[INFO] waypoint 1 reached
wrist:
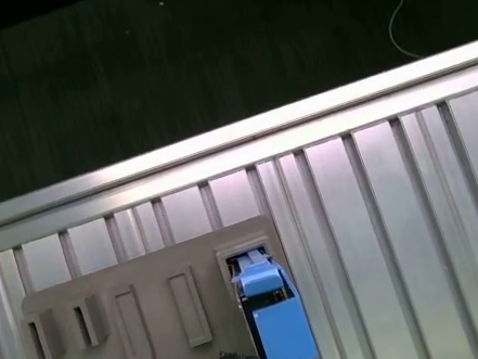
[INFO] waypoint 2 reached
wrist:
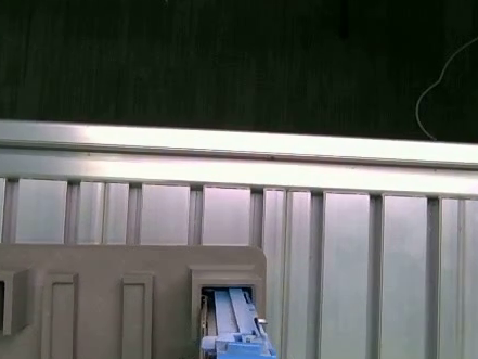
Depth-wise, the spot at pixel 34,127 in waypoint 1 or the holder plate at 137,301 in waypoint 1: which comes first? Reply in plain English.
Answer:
Going with the holder plate at 137,301 in waypoint 1.
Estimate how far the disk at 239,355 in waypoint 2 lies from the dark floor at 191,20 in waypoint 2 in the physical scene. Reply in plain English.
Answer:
Around 43.5 in.
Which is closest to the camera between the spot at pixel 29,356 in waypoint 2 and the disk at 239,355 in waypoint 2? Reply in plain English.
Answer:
Looks like the disk at 239,355 in waypoint 2.
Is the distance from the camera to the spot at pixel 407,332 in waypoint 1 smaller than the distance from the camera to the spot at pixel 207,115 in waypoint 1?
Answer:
yes
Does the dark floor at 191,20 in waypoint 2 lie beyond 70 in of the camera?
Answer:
no
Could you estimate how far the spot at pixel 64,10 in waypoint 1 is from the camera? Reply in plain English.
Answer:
It's about 46.5 in away.
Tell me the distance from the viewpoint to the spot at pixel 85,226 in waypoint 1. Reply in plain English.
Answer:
Close to 13.2 in.
